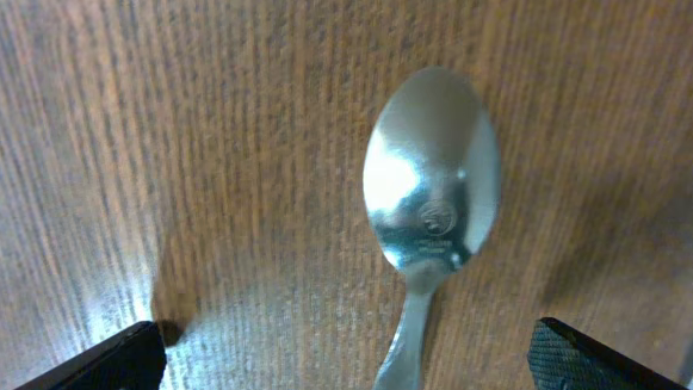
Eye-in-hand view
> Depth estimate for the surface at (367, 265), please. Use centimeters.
9.5
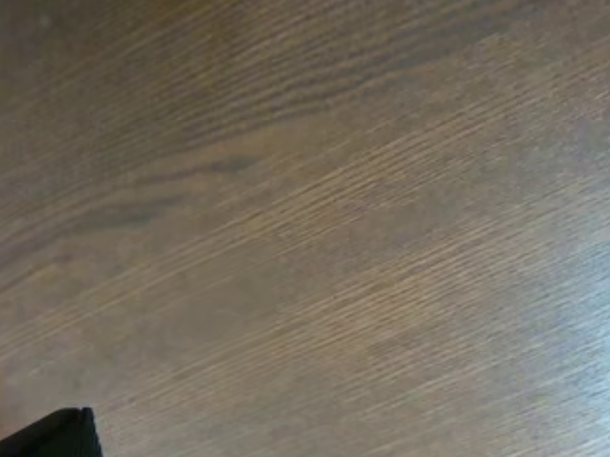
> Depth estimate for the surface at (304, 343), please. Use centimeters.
29.2
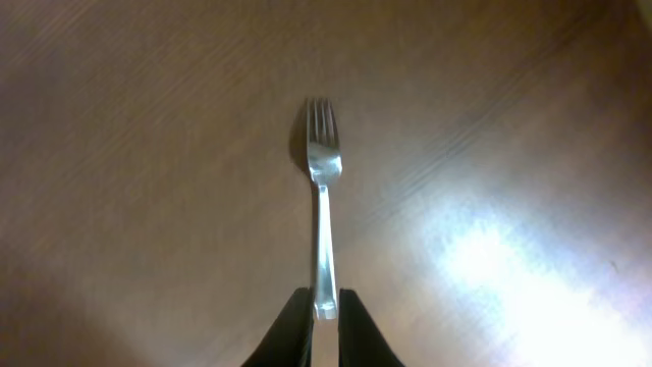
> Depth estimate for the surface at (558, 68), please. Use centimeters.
30.4
